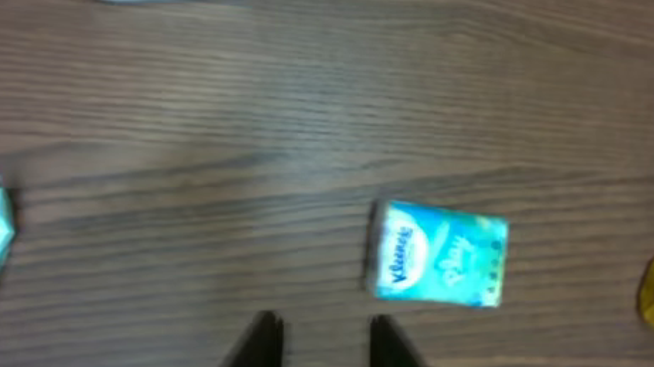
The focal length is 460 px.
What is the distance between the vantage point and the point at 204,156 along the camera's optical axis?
0.256m

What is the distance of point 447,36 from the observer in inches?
11.04

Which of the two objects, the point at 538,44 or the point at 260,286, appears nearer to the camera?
the point at 260,286

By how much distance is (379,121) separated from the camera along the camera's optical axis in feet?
0.895

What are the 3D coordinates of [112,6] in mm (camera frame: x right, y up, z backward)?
(-116, 96, -248)

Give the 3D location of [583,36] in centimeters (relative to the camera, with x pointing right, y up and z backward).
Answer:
(17.2, 9.9, -29.8)

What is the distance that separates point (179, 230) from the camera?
0.253 m

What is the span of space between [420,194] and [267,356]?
0.701 ft

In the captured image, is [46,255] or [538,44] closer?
[46,255]

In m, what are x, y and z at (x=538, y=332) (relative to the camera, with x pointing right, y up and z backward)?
(0.134, -0.094, -0.290)

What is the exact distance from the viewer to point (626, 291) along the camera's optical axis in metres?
0.301

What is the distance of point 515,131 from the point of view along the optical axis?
0.288 m

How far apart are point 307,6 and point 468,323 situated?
0.703ft

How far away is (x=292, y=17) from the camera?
26.4cm

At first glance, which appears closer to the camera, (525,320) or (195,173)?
(195,173)

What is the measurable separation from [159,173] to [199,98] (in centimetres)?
4.6

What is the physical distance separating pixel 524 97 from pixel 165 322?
0.253 m

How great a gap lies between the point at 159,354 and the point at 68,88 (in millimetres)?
150

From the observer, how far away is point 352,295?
0.884 ft

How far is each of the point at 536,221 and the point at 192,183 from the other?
0.697 feet

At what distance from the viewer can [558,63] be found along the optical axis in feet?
0.965
